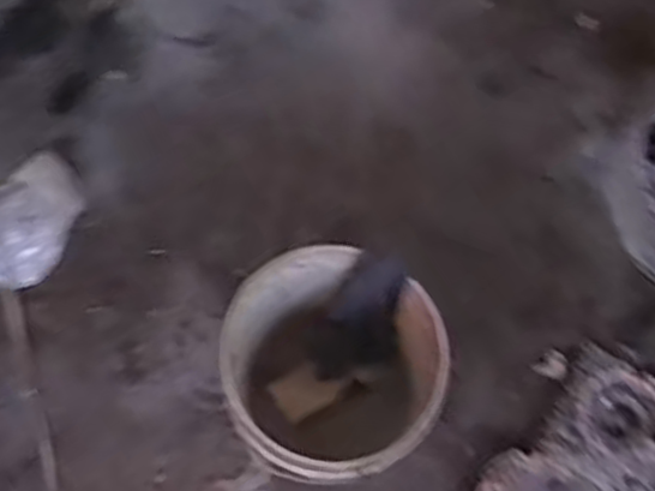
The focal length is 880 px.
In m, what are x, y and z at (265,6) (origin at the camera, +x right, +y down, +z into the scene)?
(-0.135, -0.522, 1.931)

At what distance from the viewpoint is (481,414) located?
4.916ft

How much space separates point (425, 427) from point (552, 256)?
0.60 meters

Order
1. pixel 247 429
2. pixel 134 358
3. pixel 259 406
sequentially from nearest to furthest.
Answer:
pixel 247 429 < pixel 259 406 < pixel 134 358

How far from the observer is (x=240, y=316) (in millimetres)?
1366

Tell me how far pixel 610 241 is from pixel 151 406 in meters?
0.89

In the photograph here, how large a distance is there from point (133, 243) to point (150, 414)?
1.159 ft

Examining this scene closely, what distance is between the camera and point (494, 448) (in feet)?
4.86

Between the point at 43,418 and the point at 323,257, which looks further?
the point at 43,418

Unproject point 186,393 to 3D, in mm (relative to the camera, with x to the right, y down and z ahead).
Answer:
(-234, 246, 1506)

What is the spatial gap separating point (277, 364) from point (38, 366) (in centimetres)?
41.5

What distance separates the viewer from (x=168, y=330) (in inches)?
61.88

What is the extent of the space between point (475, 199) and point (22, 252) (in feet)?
2.67

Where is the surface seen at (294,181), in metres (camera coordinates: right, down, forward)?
(-0.062, -0.121, 1.677)

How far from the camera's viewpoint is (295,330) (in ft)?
4.63

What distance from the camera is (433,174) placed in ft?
5.42

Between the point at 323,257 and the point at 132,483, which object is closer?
the point at 323,257

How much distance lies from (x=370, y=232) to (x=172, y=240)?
14.57 inches

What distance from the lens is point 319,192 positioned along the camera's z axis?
1.67 m

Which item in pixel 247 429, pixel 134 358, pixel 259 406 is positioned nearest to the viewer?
pixel 247 429

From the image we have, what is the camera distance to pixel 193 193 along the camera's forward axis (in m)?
1.68

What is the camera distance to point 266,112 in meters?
1.69
